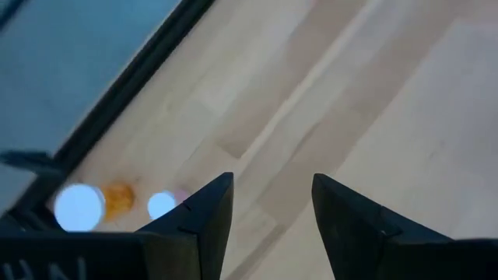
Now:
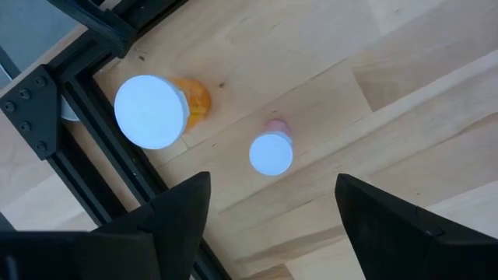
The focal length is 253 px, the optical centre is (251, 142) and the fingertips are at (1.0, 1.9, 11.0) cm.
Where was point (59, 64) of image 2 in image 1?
[17, 205]
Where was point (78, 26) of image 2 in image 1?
[31, 176]
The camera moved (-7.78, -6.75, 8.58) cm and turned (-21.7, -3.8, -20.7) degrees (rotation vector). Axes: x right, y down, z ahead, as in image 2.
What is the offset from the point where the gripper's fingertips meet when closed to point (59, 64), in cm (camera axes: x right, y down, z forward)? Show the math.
In image 1: (17, 205)
Lens distortion: small
With the camera's turn undone = (17, 205) rotated by (21.7, 3.8, 20.7) degrees = (48, 27)
Parallax in y = 27 - 64 = -37 px
Pixels from centre = 27 - 142 = -115 px
Depth = (focal length * move down - pixels from centre * move ahead) / parallax = (253 * (-6.75) - (-115) * 8.58) / (-37) = (-1707.75 - (-986.7)) / (-37) = -721.05 / (-37) = 19.5 cm
Right of the camera: about -15.0 cm
Down from the camera: about -6.1 cm
From the fingertips = (right, down, depth) - fingertips = (-15.0, -6.1, 19.5) - (1.0, 1.9, 11.0) = (-16.0, -8.0, 8.5) cm
Between the fingers? no
